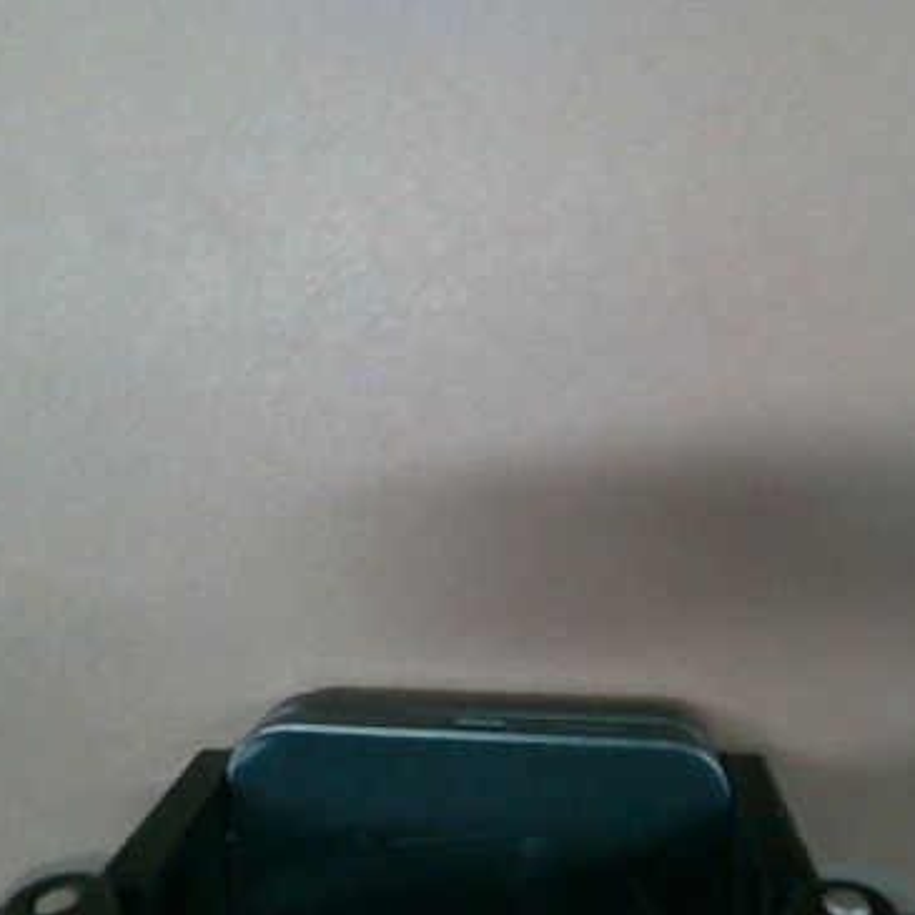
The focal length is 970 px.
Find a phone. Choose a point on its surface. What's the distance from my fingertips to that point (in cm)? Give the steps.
Where the fingertips would meet: at (488, 793), depth ≈ 16.4 cm
Phone: at (460, 863), depth ≈ 13.6 cm
Forward = object depth - fingertip depth = 13.6 - 16.4 = -2.8 cm
Right of the fingertips ≈ -0.2 cm
Down from the fingertips ≈ 0.0 cm
Total distance = √(forward² + right² + down²) = √((-2.8)² + (-0.2)² + 0.0²) = 2.8 cm
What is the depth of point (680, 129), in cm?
14.8
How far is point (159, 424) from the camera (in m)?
0.155
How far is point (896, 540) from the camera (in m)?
0.149
